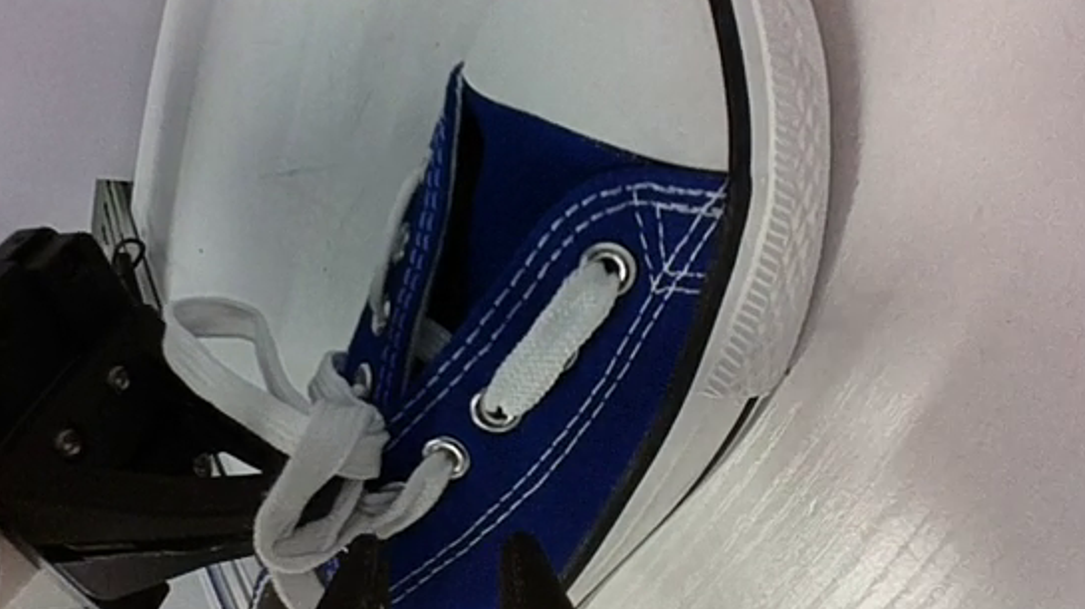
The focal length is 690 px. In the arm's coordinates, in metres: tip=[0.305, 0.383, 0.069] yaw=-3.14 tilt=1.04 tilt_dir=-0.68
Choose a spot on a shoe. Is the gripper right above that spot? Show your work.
Shoe: pixel (594, 279)
Spot straight below the gripper: (650, 488)
Gap right in the image ≈ 0.003 m
Gap up in the image ≈ 0.042 m
Image right, in the arm's axes = (cos(yaw), sin(yaw)) = (cos(-3.14), sin(-3.14)) = (-1.000, -0.002)
Image up, in the arm's axes = (-sin(yaw), cos(yaw)) = (0.002, -1.000)
Move = gap right · image right + gap up · image up = 0.003 · (-1.000, -0.002) + 0.042 · (0.002, -1.000) = (-0.003, -0.042) m
Target = tip + move = (0.305, 0.383) + (-0.003, -0.042) = (0.302, 0.341) m
Length of the move = √((-0.003)² + (-0.042)²) = 0.042 m
Lined up (within 0.02 m)? 0.042 ≥ 0.02, so no
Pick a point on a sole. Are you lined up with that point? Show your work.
Sole: pixel (745, 359)
Spot straight below the gripper: (650, 488)
Gap right in the image ≈ 0.019 m
Gap up in the image ≈ 0.027 m
Image right, in the arm's axes = (cos(yaw), sin(yaw)) = (cos(-3.14), sin(-3.14)) = (-1.000, -0.002)
Image up, in the arm's axes = (-sin(yaw), cos(yaw)) = (0.002, -1.000)
Move = gap right · image right + gap up · image up = 0.019 · (-1.000, -0.002) + 0.027 · (0.002, -1.000) = (-0.019, -0.027) m
Target = tip + move = (0.305, 0.383) + (-0.019, -0.027) = (0.286, 0.356) m
Length of the move = √((-0.019)² + (-0.027)²) = 0.033 m
Lined up (within 0.02 m)? 0.033 ≥ 0.02, so no
